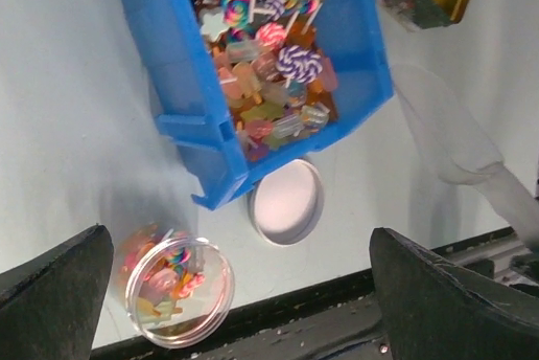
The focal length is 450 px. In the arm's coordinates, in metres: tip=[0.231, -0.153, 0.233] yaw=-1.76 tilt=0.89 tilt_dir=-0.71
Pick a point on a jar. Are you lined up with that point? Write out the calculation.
Jar: at (171, 285)
Spot straight below the gripper: (84, 169)
Error right in the picture ≈ 0.056 m
Error up in the picture ≈ -0.093 m
Picture right, in the arm's axes = (cos(yaw), sin(yaw)) = (cos(-1.76), sin(-1.76)) = (-0.188, -0.982)
Picture up, in the arm's axes = (-sin(yaw), cos(yaw)) = (0.982, -0.188)
Move = error right · picture right + error up · picture up = 0.056 · (-0.188, -0.982) + (-0.093) · (0.982, -0.188) = (-0.102, -0.038) m
Goal = tip + move = (0.231, -0.153) + (-0.102, -0.038) = (0.129, -0.191) m
Distance to move = √((-0.102)² + (-0.038)²) = 0.109 m
Lined up (within 0.02 m)? 0.109 ≥ 0.02, so no
